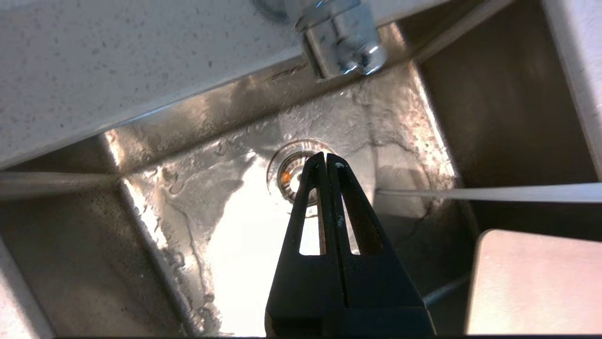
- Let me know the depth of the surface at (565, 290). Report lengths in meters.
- 0.289 m
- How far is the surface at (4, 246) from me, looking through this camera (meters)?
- 0.210 m
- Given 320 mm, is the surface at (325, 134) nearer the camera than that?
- No
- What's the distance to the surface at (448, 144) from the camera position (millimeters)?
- 487 mm
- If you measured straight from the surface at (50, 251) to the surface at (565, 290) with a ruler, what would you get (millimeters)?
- 460 mm
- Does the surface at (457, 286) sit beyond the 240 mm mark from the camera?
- Yes
